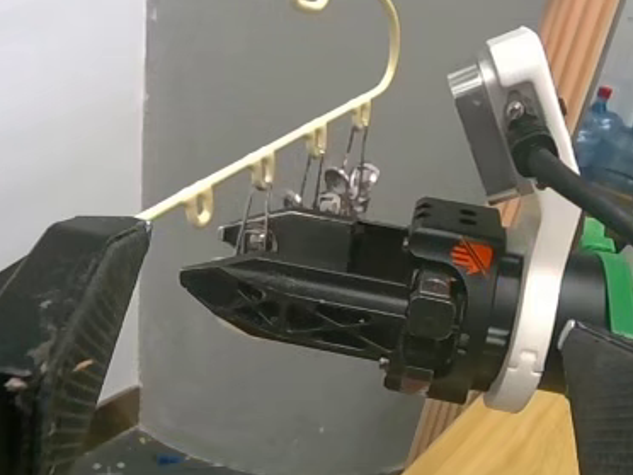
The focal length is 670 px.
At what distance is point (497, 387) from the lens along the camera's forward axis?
0.184 m

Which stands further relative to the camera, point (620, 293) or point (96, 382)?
point (620, 293)

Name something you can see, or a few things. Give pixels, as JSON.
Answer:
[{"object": "free clips", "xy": [337, 186]}]

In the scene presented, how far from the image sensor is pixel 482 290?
0.182 metres

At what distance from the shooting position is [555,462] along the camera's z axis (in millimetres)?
472

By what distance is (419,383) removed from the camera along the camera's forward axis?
0.191 m

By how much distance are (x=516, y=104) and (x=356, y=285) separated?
2.65 inches

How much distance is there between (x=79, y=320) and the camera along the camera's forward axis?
70 mm

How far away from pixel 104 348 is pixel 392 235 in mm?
136

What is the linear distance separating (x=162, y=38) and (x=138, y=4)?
167 mm

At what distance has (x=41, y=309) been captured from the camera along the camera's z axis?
0.229 feet

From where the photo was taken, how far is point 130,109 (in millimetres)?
1028

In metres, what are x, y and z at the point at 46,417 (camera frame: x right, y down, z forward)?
(-0.026, 0.018, 0.065)

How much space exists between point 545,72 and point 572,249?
5.5cm

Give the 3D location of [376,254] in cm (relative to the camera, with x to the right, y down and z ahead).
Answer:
(1.9, 0.5, 20.8)

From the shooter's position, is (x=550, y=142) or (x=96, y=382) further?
(x=550, y=142)

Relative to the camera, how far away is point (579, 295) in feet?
0.595
